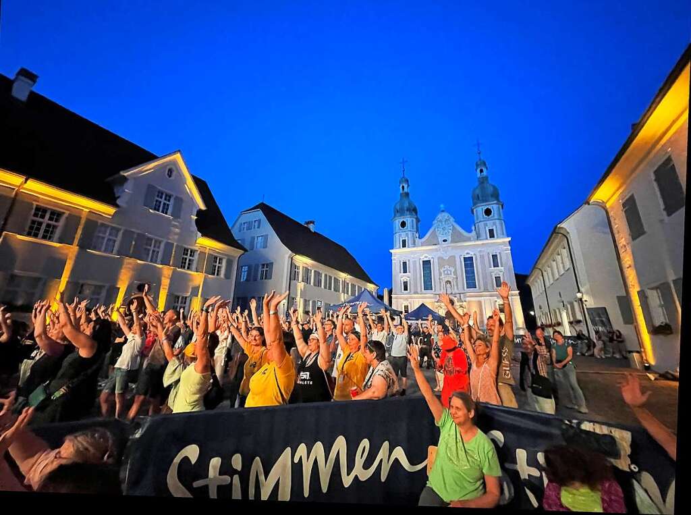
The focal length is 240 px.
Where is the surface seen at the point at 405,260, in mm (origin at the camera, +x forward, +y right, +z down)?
(8883, 2190, 99)

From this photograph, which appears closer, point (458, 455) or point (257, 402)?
point (458, 455)

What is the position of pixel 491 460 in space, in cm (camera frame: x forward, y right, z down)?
(177, 107, 148)

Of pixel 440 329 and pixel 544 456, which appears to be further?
pixel 440 329

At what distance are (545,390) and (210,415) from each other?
4861 mm

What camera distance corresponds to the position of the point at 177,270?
7.74 meters

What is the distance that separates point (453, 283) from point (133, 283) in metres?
9.71

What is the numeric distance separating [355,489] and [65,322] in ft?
12.7

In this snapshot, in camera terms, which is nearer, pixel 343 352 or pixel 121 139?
pixel 343 352

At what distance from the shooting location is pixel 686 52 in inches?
104

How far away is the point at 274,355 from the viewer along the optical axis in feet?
8.89

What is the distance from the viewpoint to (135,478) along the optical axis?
7.13ft

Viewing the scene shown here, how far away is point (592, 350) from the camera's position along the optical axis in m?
5.62

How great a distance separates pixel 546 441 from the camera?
2.06 m

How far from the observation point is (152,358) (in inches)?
154

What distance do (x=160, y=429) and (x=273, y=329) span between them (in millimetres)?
1284

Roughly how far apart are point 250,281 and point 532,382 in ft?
55.2

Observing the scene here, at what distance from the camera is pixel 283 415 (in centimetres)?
241

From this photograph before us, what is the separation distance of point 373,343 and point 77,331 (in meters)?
3.73

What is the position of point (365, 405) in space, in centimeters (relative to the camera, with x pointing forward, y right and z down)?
(250, 21, 153)

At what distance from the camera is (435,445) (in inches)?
91.5

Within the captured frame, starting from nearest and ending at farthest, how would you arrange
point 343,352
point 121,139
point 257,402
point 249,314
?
1. point 257,402
2. point 343,352
3. point 121,139
4. point 249,314

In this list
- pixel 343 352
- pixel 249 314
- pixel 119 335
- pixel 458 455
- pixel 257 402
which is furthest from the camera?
pixel 249 314
